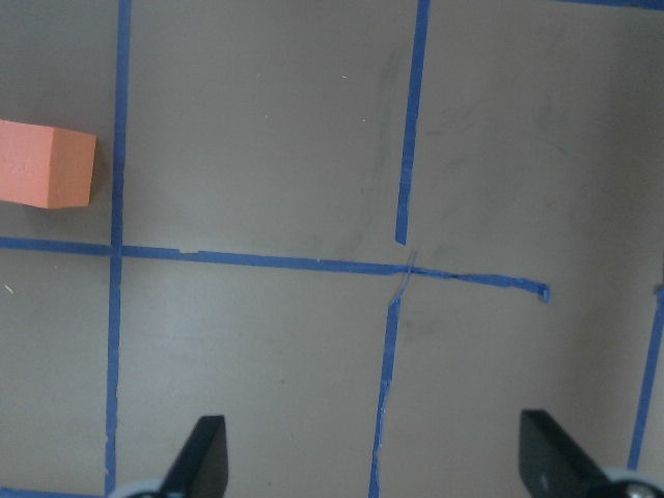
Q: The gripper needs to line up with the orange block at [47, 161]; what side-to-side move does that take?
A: 9 inches to the left
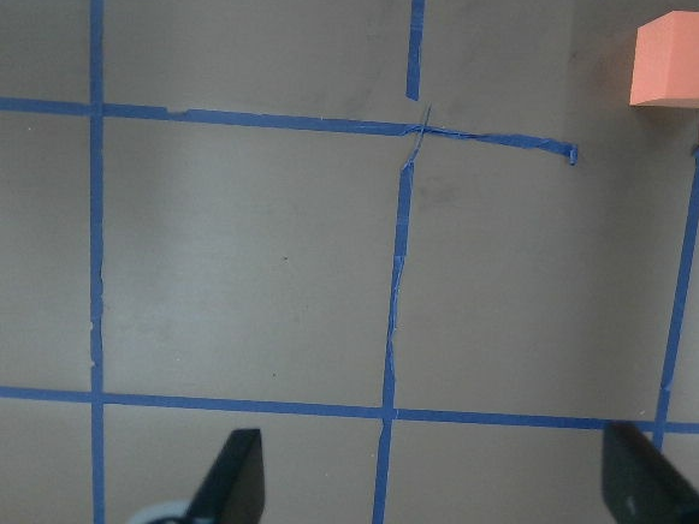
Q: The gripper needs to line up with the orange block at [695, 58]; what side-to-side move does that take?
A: 8 inches to the right
